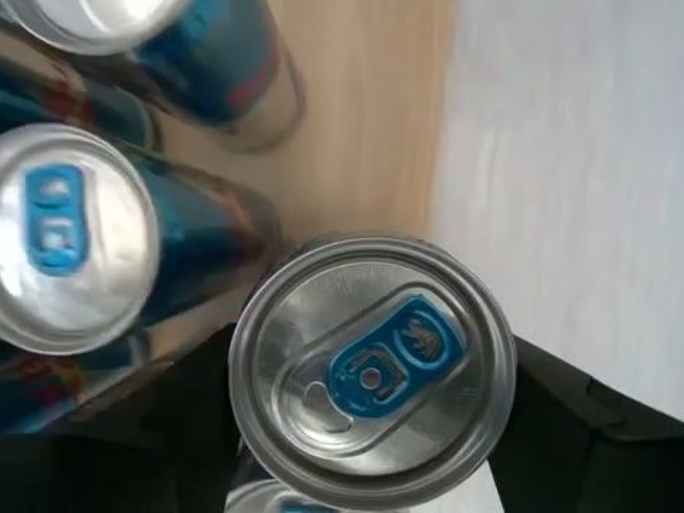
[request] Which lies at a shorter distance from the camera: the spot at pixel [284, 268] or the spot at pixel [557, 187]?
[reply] That would be the spot at pixel [284, 268].
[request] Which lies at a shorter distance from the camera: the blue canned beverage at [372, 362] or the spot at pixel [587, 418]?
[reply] That would be the spot at pixel [587, 418].
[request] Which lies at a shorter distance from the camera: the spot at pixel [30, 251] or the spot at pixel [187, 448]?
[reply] That would be the spot at pixel [187, 448].
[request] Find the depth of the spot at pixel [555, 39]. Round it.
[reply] 26cm.
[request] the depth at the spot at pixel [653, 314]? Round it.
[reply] It's 26cm away.
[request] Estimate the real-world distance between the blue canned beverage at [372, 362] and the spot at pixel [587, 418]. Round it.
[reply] The distance is about 4cm.
